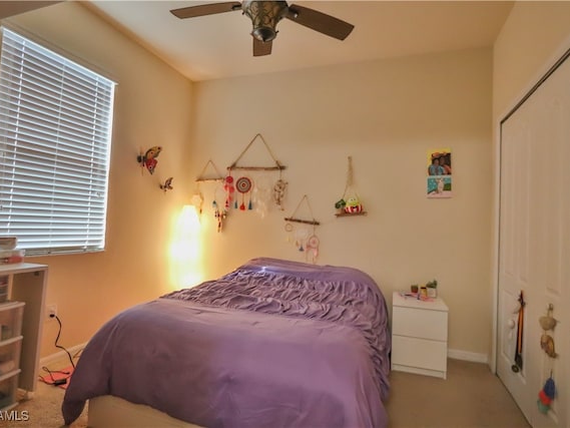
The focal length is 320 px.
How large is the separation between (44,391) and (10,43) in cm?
229

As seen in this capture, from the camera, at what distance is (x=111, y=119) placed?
2.86 m

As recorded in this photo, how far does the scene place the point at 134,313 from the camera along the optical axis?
1754 millimetres

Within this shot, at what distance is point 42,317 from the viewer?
6.47 feet

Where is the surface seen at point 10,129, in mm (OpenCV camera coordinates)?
(-1839, -563, 2126)

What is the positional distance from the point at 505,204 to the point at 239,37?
104 inches

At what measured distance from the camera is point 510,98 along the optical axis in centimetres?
241

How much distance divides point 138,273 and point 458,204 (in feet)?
10.3

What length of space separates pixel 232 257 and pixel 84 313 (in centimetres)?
150

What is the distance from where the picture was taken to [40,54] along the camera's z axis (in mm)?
2283

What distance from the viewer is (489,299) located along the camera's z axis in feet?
9.28

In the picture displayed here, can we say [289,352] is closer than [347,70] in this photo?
Yes

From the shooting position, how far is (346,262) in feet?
10.6

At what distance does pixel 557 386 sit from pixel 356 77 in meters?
2.88

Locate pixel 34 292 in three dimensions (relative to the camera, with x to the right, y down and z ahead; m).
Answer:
(-1.57, 0.49, 1.99)

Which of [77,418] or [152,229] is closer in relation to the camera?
[77,418]

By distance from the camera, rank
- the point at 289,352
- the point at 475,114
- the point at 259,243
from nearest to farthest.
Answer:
the point at 289,352
the point at 475,114
the point at 259,243

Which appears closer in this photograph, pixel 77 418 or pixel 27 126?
pixel 77 418

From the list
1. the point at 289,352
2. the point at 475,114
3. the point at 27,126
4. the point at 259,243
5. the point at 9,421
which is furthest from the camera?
the point at 259,243

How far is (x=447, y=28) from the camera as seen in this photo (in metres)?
2.68

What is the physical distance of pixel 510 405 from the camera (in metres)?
2.15

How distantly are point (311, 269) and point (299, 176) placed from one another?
1.03m

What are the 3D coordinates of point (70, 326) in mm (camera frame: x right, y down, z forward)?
(-1735, 907, 2575)
